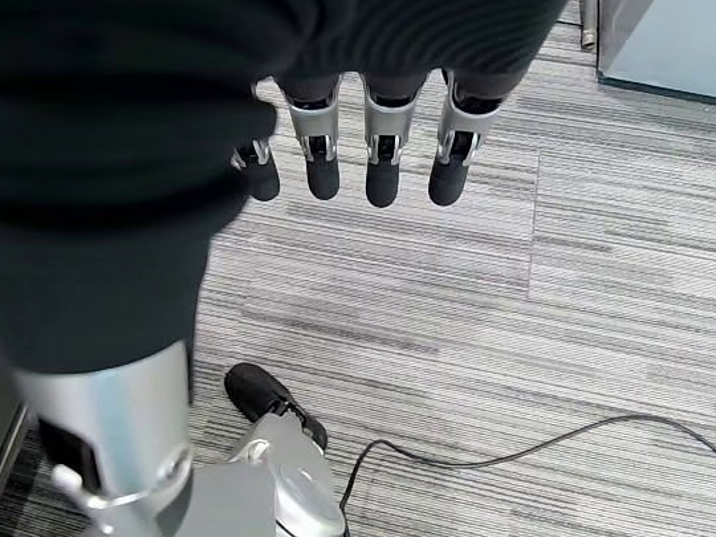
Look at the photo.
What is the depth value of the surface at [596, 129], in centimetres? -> 76.9
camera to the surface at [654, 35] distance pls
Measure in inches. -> 27.4
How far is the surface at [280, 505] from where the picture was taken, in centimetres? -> 33.2
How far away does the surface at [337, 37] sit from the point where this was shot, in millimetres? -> 74
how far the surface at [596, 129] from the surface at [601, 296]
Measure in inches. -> 12.4
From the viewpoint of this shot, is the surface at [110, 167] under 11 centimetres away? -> Yes
